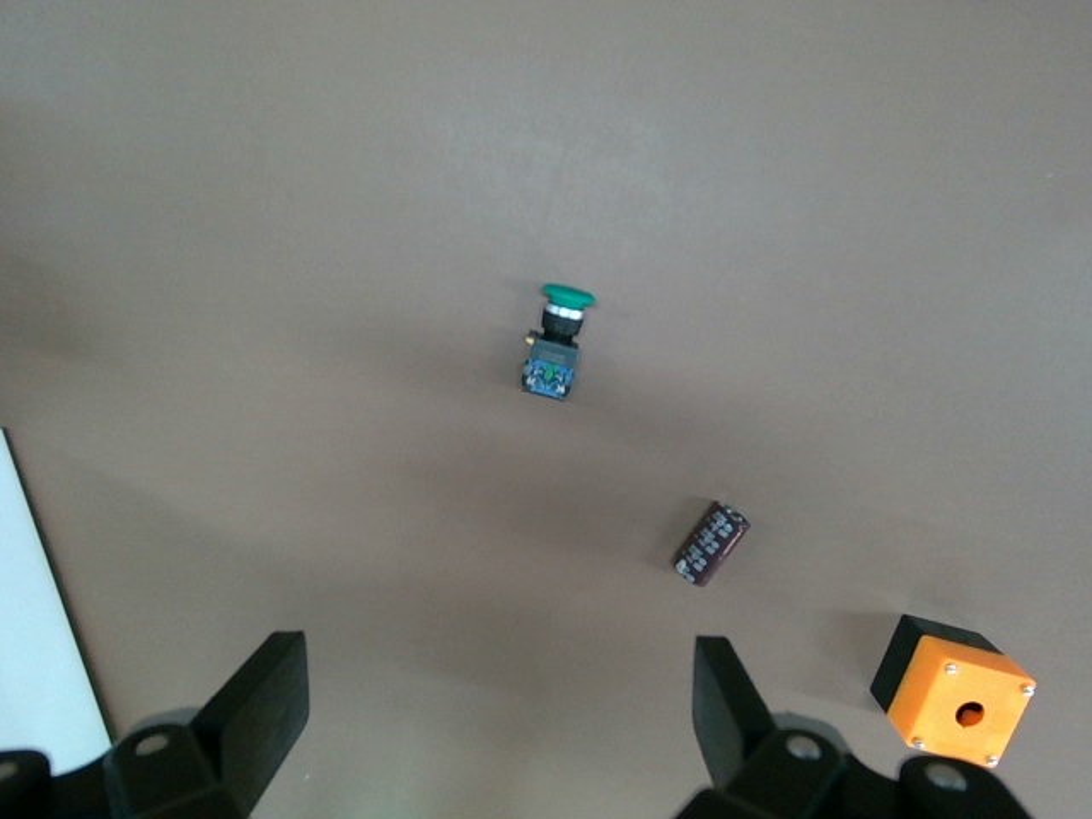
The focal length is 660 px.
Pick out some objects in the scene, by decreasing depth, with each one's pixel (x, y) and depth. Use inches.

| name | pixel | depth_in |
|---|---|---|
| white panel | [48, 703] | 20.3 |
| orange and black box | [946, 690] | 18.9 |

